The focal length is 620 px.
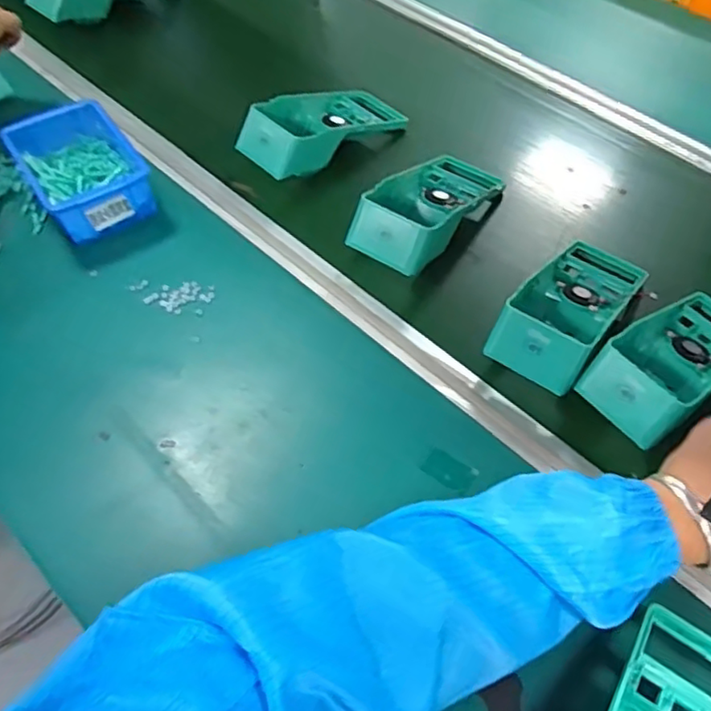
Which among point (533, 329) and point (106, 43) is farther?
point (106, 43)

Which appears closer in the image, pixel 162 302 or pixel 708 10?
pixel 162 302

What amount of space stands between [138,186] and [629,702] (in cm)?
59.3

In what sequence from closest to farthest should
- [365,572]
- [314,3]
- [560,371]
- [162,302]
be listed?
1. [365,572]
2. [560,371]
3. [162,302]
4. [314,3]

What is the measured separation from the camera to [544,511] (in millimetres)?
336

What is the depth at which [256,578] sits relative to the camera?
0.883ft

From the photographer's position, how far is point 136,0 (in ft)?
3.120

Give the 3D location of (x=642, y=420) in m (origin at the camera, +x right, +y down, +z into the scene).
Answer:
(0.221, 0.050, 0.454)

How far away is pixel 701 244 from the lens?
876 mm

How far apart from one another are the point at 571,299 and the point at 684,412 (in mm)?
151

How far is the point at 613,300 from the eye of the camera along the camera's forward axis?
0.544 metres

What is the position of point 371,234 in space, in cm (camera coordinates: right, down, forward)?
(2.0, -11.1, 59.3)

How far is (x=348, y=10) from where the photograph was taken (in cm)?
109.3

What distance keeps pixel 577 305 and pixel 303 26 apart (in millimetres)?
774

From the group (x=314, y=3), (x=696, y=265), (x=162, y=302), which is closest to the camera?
(x=162, y=302)

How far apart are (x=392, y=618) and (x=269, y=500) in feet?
0.640

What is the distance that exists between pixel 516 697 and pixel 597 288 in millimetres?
357

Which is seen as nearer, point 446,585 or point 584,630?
point 446,585

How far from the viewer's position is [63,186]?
2.158 feet

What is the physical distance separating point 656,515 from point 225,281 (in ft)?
1.388

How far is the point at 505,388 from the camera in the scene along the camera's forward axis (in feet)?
1.746

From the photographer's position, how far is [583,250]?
60.7 centimetres

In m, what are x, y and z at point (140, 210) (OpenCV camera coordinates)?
(-0.205, -0.139, 0.644)
